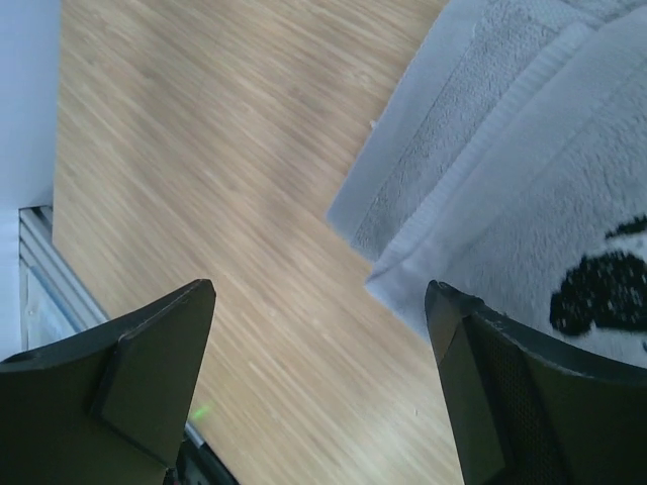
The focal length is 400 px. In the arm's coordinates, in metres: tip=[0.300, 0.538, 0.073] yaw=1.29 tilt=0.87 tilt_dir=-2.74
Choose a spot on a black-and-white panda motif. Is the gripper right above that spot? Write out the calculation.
Black-and-white panda motif: at (603, 292)
Going straight down, the gripper lands at: (369, 265)
Offset right in the picture ≈ 0.088 m
Offset up in the picture ≈ 0.010 m (as if seen from straight overhead; perspective puts the point's pixel below the landing spot)
Picture right, in the arm's axes = (cos(yaw), sin(yaw)) = (cos(1.29), sin(1.29)) = (0.277, 0.961)
Picture up, in the arm's axes = (-sin(yaw), cos(yaw)) = (-0.961, 0.277)
Move = offset right * picture right + offset up * picture up = 0.088 * (0.277, 0.961) + 0.010 * (-0.961, 0.277) = (0.015, 0.087) m
Target = tip + move = (0.300, 0.538) + (0.015, 0.087) = (0.315, 0.625) m
Distance to move = sqrt(0.015^2 + 0.087^2) = 0.088 m
Lined up (within 0.02 m)? 0.088 >= 0.02, so no
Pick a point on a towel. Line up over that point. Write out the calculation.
Towel: at (538, 219)
Going straight down, the gripper lands at: (369, 265)
Offset right in the picture ≈ 0.066 m
Offset up in the picture ≈ 0.030 m
Picture right, in the arm's axes = (cos(yaw), sin(yaw)) = (cos(1.29), sin(1.29)) = (0.277, 0.961)
Picture up, in the arm's axes = (-sin(yaw), cos(yaw)) = (-0.961, 0.277)
Move = offset right * picture right + offset up * picture up = 0.066 * (0.277, 0.961) + 0.030 * (-0.961, 0.277) = (-0.011, 0.072) m
Target = tip + move = (0.300, 0.538) + (-0.011, 0.072) = (0.289, 0.610) m
Distance to move = sqrt((-0.011)^2 + 0.072^2) = 0.073 m
Lined up before moving (within 0.02 m)? 0.073 >= 0.02, so no
